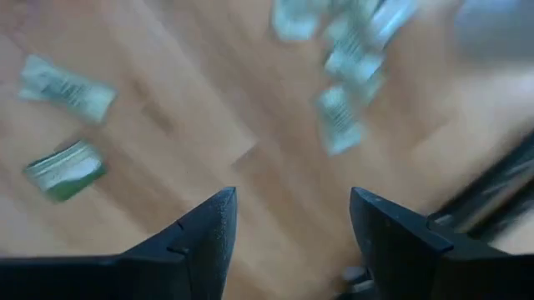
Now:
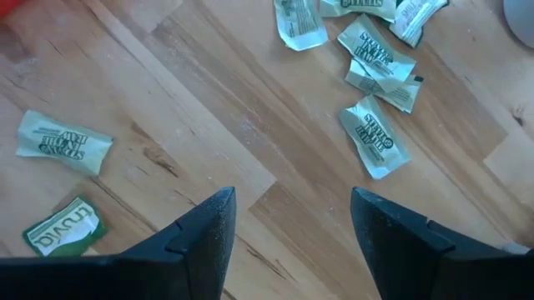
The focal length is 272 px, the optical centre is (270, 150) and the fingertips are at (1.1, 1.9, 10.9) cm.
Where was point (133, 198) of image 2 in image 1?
[131, 146]
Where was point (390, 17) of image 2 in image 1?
[367, 20]
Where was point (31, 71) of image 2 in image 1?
[32, 15]
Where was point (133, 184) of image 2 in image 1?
[133, 134]
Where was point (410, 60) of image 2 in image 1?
[377, 60]
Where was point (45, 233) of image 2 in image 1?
[47, 169]
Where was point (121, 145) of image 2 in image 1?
[123, 99]
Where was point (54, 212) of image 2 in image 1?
[57, 151]
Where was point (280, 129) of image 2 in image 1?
[264, 101]
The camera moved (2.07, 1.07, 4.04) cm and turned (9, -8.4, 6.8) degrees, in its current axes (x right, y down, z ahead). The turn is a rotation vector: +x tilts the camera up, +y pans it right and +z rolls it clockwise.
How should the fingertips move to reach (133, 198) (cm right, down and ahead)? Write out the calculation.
Same point in image 1: (131, 146)
Lens distortion: small
Without the rotation = (131, 146) rotated by (-9, 8.4, -6.8) degrees = (179, 201)
Shift in x = 179 − 133 = 46 px
Pixels from centre = 179 − 270 = -91 px
Depth = (focal length × move right − pixels from centre × move ahead) / shift = (272 × 2.07 − (-91) × 4.04) / 46 = (563.04 − (-367.64)) / 46 = 930.68 / 46 = 20.2 cm
Right of the camera = (x − centre x) × depth / focal length = (133 − 270) × 20.2 / 272 = -10.2 cm
Down from the camera = (y − centre y) × depth / focal length = (198 − 150) × 20.2 / 272 = 3.6 cm
Offset = (right, down, depth) − fingertips = (-10.2, 3.6, 20.2) − (1.1, 1.9, 10.9) = (-11.3, 1.7, 9.3) cm
Would closing now pinch that exact spot? no
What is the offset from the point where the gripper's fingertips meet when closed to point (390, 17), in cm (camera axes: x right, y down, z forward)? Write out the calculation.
Same point in image 1: (367, 20)
Lens distortion: small
Without the rotation = (367, 20) rotated by (-9, 8.4, -6.8) degrees = (393, 51)
Shift in y = 51 − 17 = 34 px
Pixels from centre = 51 − 150 = -99 px
Depth = (focal length × move down − pixels from centre × move ahead) / shift = (272 × 1.07 − (-99) × 4.04) / 34 = (291.04 − (-399.96)) / 34 = 691 / 34 = 20.3 cm
Right of the camera ≈ 9.0 cm
Down from the camera ≈ -10.1 cm
Offset = (right, down, depth) − fingertips = (9.0, -10.1, 20.3) − (1.1, 1.9, 10.9) = (7.9, -12.0, 9.4) cm
Would closing now pinch that exact spot? no
